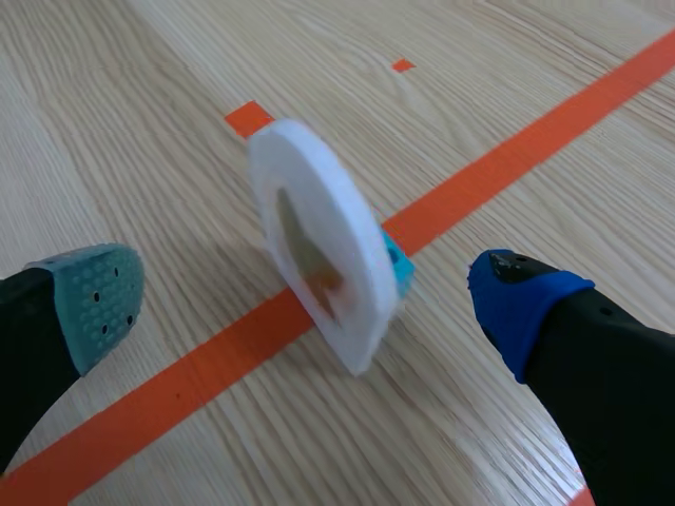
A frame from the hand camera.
the spot at (537, 325) vs the spot at (191, 41) closest: The spot at (537, 325)
the spot at (557, 461) vs the spot at (304, 21) closest: The spot at (557, 461)
the spot at (560, 222) vs the spot at (160, 128) closest: The spot at (560, 222)
d(the spot at (304, 21), the spot at (191, 41)): 6.8 cm
